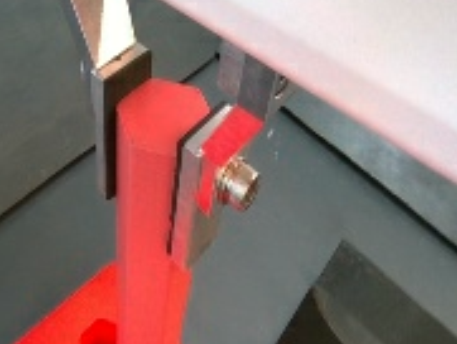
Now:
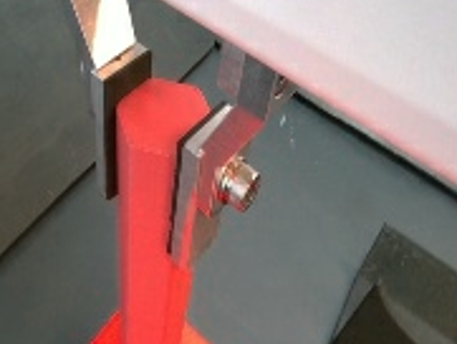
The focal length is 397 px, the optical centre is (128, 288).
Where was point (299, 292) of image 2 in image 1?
[259, 291]
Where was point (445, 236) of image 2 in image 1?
[407, 260]
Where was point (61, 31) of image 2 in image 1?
[65, 29]
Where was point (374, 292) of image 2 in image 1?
[311, 295]
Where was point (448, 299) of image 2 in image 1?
[392, 316]
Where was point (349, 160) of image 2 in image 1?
[328, 178]
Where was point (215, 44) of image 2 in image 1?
[217, 53]
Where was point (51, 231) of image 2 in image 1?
[42, 207]
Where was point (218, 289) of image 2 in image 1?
hidden
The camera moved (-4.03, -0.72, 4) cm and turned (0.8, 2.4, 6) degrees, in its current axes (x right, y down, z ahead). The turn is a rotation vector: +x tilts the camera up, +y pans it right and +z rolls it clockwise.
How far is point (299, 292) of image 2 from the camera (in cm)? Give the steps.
In image 1: (259, 291)
Lens distortion: small
Corrected for the turn = (259, 291) rotated by (-0.8, -2.4, -6) degrees = (241, 284)
Disparity in x = 241 - 299 = -58 px
Pixels from centre = 241 - 128 = 113 px
Depth = (focal length * move right - pixels from centre * move ahead) / disparity = (397 * (-4.03) - 113 * 4) / (-58) = (-1599.91 - 452) / (-58) = -2051.91 / (-58) = 35.4 cm
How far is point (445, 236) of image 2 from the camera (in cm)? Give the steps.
In image 1: (407, 260)
Lens distortion: small, but non-square pixels can throw off triangulation
Depth by eye ~ 39.2 cm
